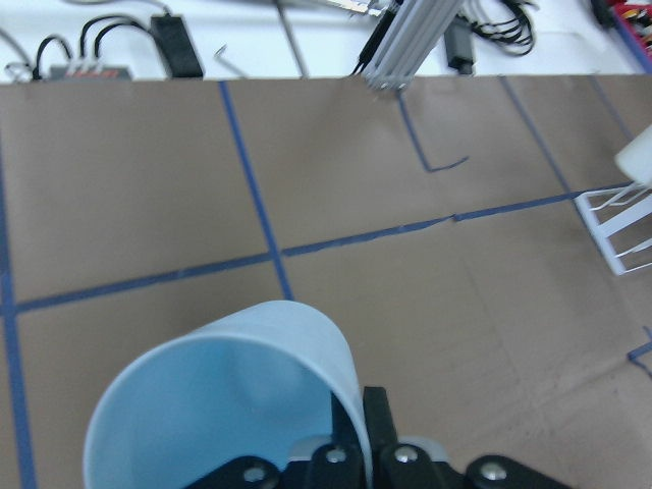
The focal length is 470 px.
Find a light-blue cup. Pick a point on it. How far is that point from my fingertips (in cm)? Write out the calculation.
Where the fingertips would meet: pixel (365, 415), depth ≈ 16.0 cm
Light-blue cup: pixel (238, 387), depth ≈ 20.0 cm
Ahead = object depth − fingertip depth = 20.0 − 16.0 = 4.0 cm
Right of the fingertips ≈ -5.0 cm
Down from the fingertips ≈ 0.2 cm
Distance = √(ahead² + right² + down²) = √(4.0² + (-5.0)² + 0.2²) = 6.4 cm
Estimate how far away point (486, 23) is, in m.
0.984
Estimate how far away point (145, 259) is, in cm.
45.1
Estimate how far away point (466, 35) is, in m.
0.909
